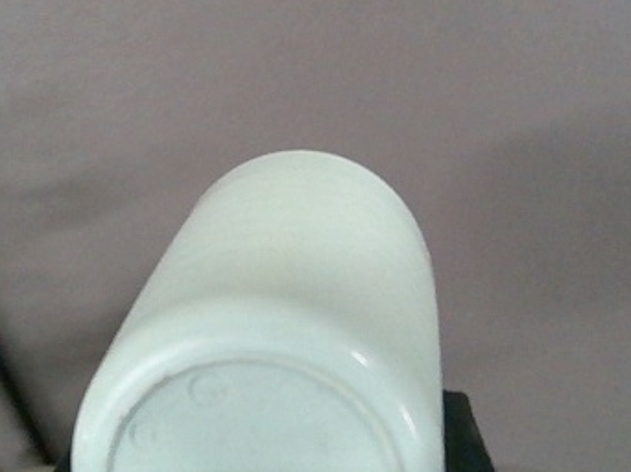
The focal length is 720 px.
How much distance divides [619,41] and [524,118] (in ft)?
0.16

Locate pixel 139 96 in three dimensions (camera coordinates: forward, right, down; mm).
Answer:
(308, -77, -61)

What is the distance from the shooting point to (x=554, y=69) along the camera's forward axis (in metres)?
0.29

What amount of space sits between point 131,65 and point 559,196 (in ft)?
0.64

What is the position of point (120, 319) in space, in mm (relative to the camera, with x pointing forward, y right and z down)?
(339, -91, 39)

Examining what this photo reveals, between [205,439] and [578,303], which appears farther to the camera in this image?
[578,303]

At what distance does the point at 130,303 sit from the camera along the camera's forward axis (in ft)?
1.10

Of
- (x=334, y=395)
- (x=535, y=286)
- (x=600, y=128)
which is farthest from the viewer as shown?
(x=535, y=286)

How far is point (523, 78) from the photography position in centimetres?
29.4

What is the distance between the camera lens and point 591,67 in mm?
291

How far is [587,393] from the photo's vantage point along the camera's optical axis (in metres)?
0.33

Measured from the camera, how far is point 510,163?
0.30 m

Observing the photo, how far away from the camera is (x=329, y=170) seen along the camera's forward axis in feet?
0.53

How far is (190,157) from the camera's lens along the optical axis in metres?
0.31

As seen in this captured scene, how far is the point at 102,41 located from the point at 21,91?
44 millimetres

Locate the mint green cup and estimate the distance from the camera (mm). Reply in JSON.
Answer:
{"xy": [268, 367], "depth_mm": 102}

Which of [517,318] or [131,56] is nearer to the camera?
[131,56]

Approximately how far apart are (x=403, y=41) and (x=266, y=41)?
0.188 ft
